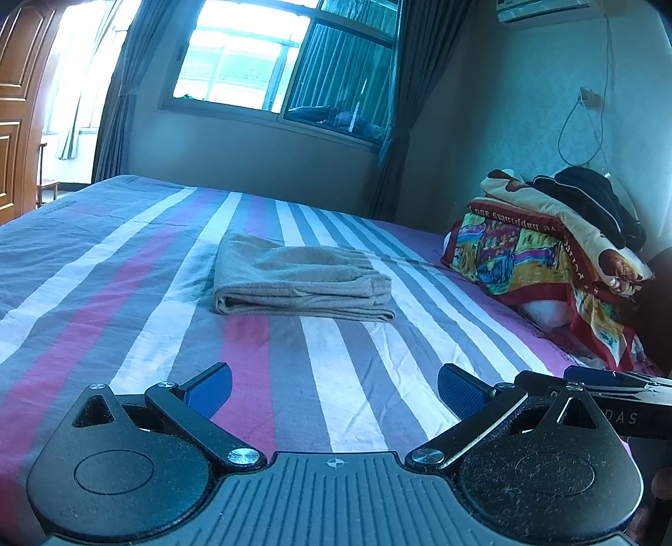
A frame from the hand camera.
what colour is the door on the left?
The door is brown.
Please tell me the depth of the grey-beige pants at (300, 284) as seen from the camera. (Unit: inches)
It's 19.7 inches away.
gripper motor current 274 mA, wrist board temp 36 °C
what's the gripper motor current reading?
274 mA
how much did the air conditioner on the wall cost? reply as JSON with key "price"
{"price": "can't tell from the photo"}
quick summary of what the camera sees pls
A bedroom with a striped bed, a folded grey cloth lying on it, a pile of colourful bedding to the right, and a curtained window behind, with the gripper's jaws in the foreground.
